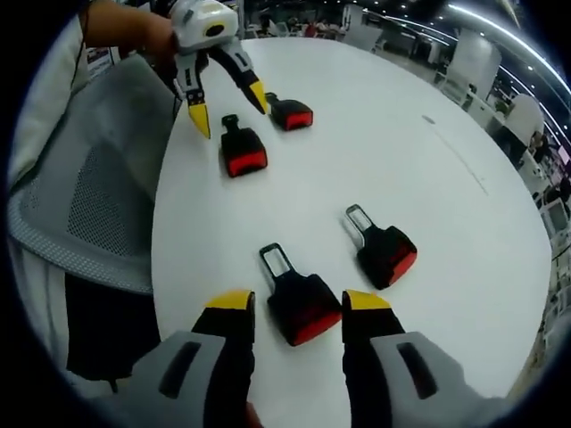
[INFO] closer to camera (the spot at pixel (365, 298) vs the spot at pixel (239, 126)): The spot at pixel (365, 298).
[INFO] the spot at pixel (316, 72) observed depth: 16.8 inches.
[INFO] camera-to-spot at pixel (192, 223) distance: 7.5 inches.
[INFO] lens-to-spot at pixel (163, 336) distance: 4.8 inches.
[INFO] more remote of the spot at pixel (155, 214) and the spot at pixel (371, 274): The spot at pixel (155, 214).
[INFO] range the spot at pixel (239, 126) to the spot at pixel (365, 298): 12.1 inches.
